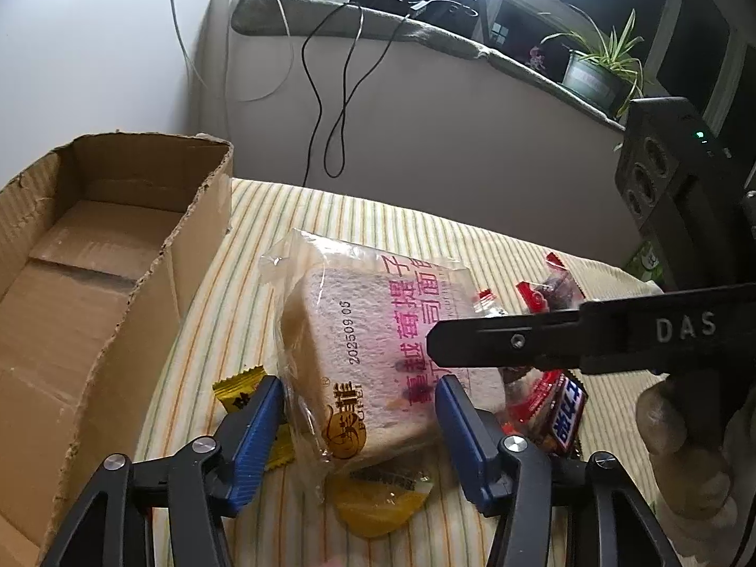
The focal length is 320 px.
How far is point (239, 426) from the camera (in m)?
0.083
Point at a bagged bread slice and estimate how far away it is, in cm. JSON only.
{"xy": [362, 376], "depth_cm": 10.7}
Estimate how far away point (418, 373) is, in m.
0.120
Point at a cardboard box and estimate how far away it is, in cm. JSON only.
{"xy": [91, 339], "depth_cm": 13.0}
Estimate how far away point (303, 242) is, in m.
0.118
